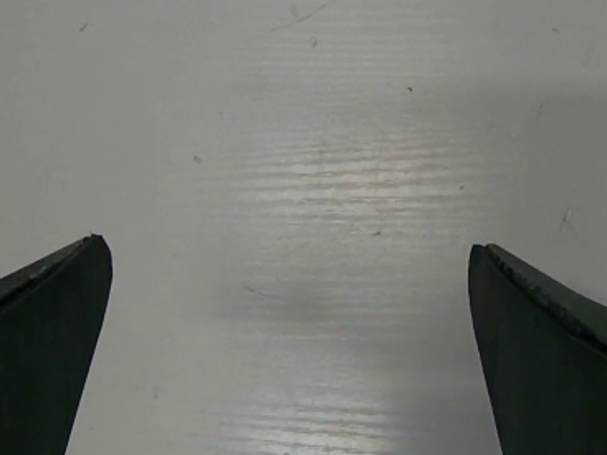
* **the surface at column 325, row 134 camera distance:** 24.9 centimeters
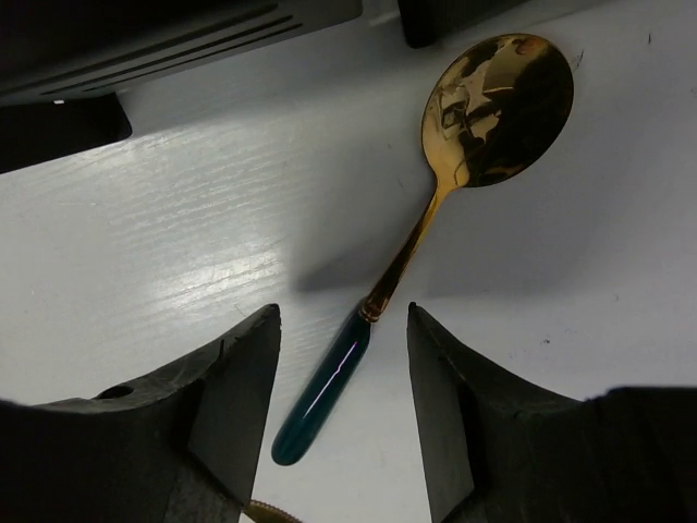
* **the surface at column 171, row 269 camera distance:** 15.8 centimeters
